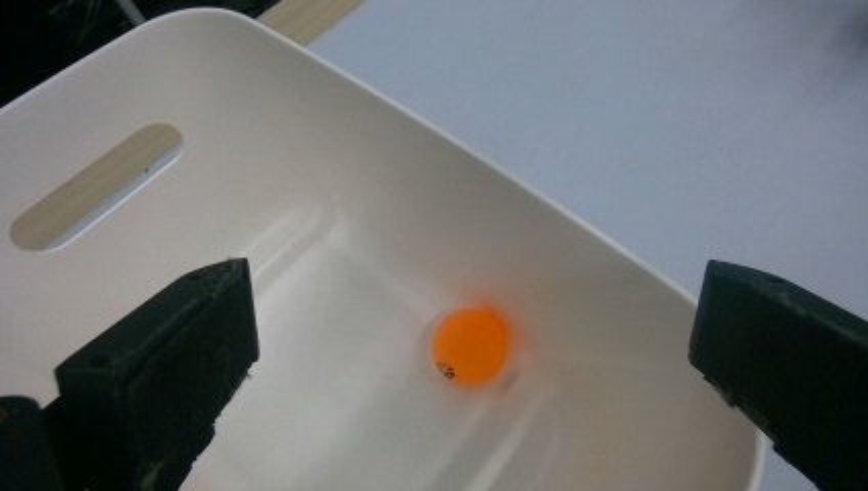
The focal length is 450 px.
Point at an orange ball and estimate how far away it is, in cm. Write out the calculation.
Pixel: (471, 336)
Opposite edges: (432, 346), (508, 346)
Apparent span = 508 − 432 = 76 px
True span ≈ 4.4 cm
Distance from the camera = focal length × true span ÷ apparent span = 450 × 4.4 ÷ 76 = 26.1 cm
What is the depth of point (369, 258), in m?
0.288
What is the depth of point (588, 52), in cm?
37.2
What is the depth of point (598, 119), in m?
0.340
